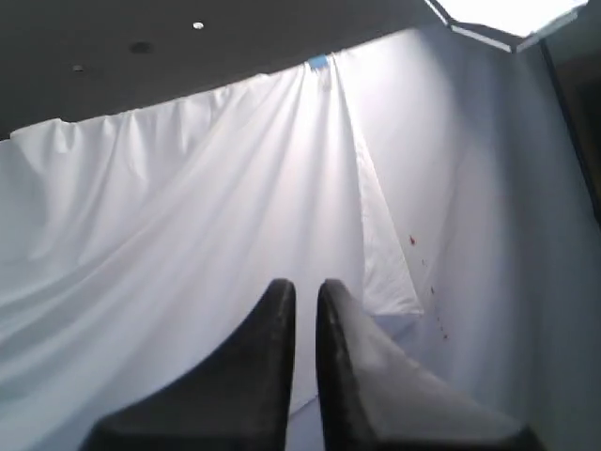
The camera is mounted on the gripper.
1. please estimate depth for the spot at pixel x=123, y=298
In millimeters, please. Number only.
1210
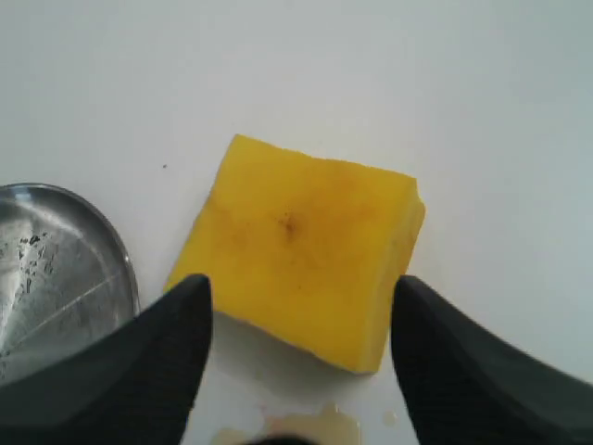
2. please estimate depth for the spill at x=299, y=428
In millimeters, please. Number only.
272
